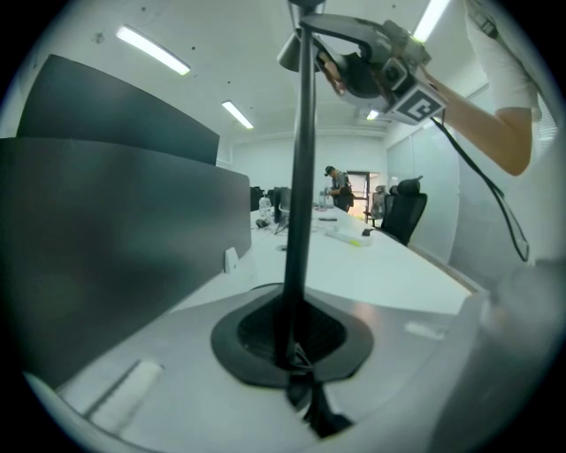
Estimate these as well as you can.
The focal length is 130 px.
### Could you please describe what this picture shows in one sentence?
A fisheye view of an office shows a black upright pole on a dark base on a desk, with someone's arm and a handheld device with a square black-and-white marker at the upper right, and a person standing in the background.

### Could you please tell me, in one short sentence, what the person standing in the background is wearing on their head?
The person is wearing a dark cap.

### Taking 6 metres as the threshold, is the spot at pixel (337, 147) beyond it from the camera? Yes or no?
no

### Does the thin black pole at (303, 159) appear closer to the camera than the spot at pixel (274, 158) in this picture? Yes or no?
yes

### Judging from the image, how far is the thin black pole at (303, 159) from the spot at pixel (191, 291)?
0.31 metres

### How far would I have to move to get from the spot at pixel (367, 257) to the spot at pixel (337, 147) in a straight line?
4.54 metres

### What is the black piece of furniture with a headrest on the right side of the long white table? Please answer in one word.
Chair

